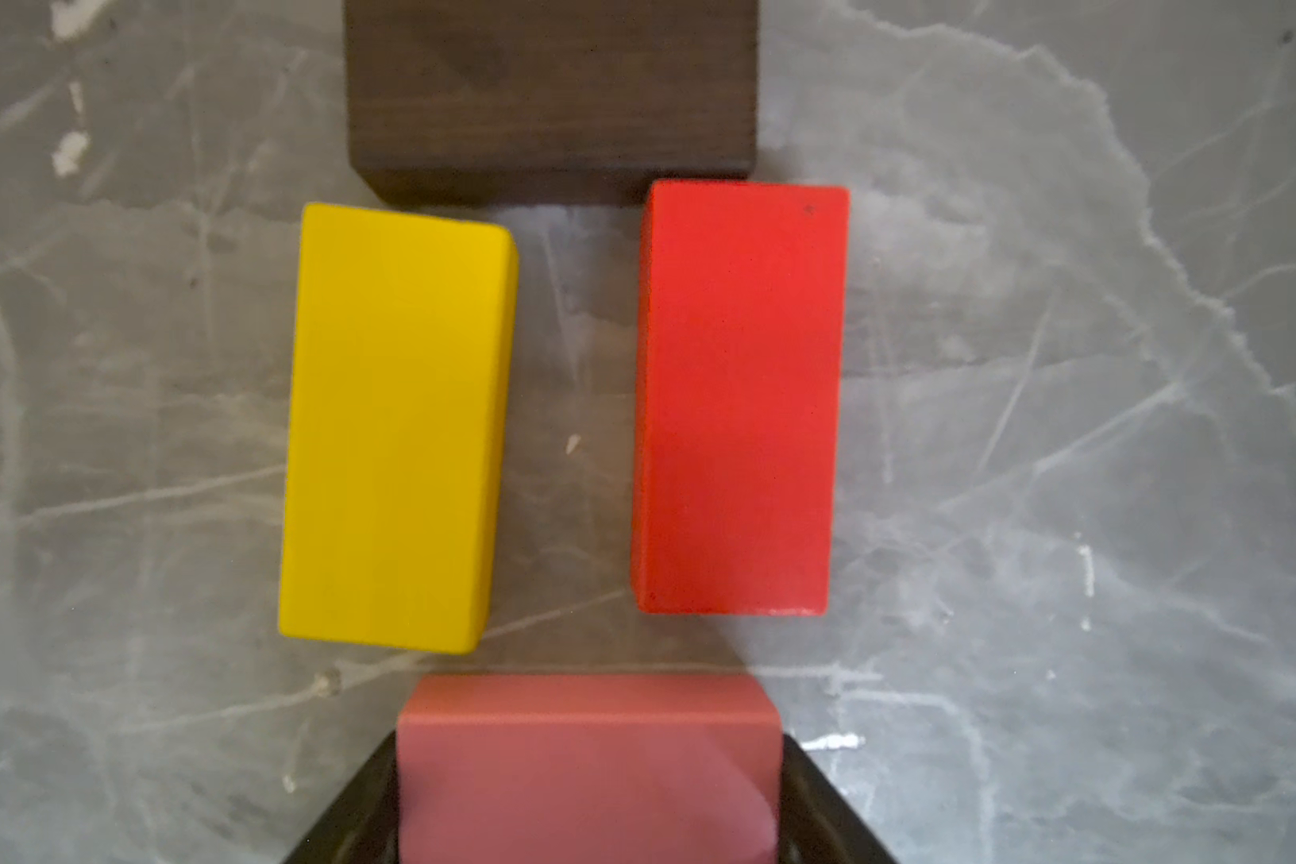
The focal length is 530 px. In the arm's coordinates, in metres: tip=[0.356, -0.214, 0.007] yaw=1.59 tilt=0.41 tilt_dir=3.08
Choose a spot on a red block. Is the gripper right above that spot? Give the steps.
Red block: at (742, 256)
Going straight down, the gripper lands at: (580, 762)
Error right in the image: about 0.024 m
Error up in the image: about 0.080 m
Image right, in the arm's axes = (cos(yaw), sin(yaw)) = (cos(1.59), sin(1.59)) = (-0.019, 1.000)
Image up, in the arm's axes = (-sin(yaw), cos(yaw)) = (-1.000, -0.019)
Move = error right * image right + error up * image up = 0.024 * (-0.019, 1.000) + 0.080 * (-1.000, -0.019) = (-0.080, 0.022) m
New position = tip + move = (0.356, -0.214) + (-0.080, 0.022) = (0.276, -0.192) m
Length of the move = sqrt((-0.080)^2 + 0.022^2) = 0.083 m
Lined up (within 0.02 m)? 0.083 >= 0.02, so no
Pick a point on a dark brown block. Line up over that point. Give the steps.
Dark brown block: at (509, 101)
Going straight down, the gripper lands at: (580, 762)
Error right in the image: about -0.011 m
Error up in the image: about 0.100 m
Image right, in the arm's axes = (cos(yaw), sin(yaw)) = (cos(1.59), sin(1.59)) = (-0.019, 1.000)
Image up, in the arm's axes = (-sin(yaw), cos(yaw)) = (-1.000, -0.019)
Move = error right * image right + error up * image up = -0.011 * (-0.019, 1.000) + 0.100 * (-1.000, -0.019) = (-0.100, -0.013) m
New position = tip + move = (0.356, -0.214) + (-0.100, -0.013) = (0.256, -0.227) m
Length of the move = sqrt((-0.100)^2 + (-0.013)^2) = 0.101 m
Lined up to begin with (within 0.02 m)? 0.101 >= 0.02, so no
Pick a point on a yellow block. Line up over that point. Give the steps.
Yellow block: at (409, 283)
Going straight down, the gripper lands at: (580, 762)
Error right in the image: about -0.026 m
Error up in the image: about 0.076 m
Image right, in the arm's axes = (cos(yaw), sin(yaw)) = (cos(1.59), sin(1.59)) = (-0.019, 1.000)
Image up, in the arm's axes = (-sin(yaw), cos(yaw)) = (-1.000, -0.019)
Move = error right * image right + error up * image up = -0.026 * (-0.019, 1.000) + 0.076 * (-1.000, -0.019) = (-0.076, -0.027) m
New position = tip + move = (0.356, -0.214) + (-0.076, -0.027) = (0.280, -0.241) m
Length of the move = sqrt((-0.076)^2 + (-0.027)^2) = 0.081 m
Lined up to begin with (within 0.02 m)? 0.081 >= 0.02, so no
